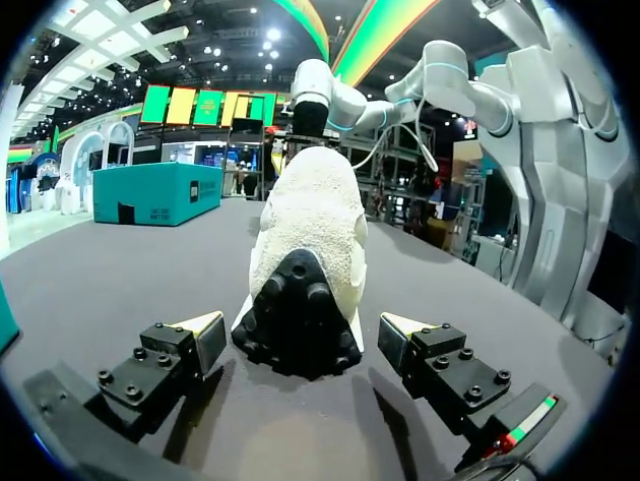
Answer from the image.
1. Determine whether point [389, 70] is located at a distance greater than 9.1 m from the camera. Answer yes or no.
no
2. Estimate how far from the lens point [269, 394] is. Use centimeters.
9.4
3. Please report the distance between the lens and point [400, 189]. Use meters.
2.725
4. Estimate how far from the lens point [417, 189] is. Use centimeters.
263.1
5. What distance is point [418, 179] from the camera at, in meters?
2.572
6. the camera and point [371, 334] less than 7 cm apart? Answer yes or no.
no
